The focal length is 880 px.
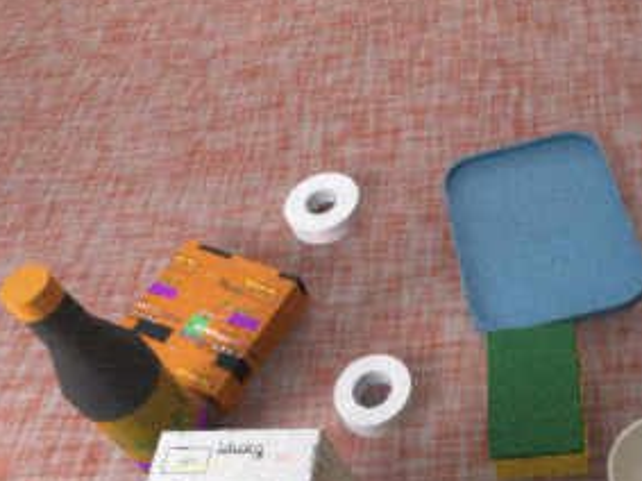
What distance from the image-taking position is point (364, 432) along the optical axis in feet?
2.208

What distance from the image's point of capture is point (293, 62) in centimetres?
100.4

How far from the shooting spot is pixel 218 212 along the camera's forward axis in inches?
34.89

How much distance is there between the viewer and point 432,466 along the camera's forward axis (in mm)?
645

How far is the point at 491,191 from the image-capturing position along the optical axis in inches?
30.98

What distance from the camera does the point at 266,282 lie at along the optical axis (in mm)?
767
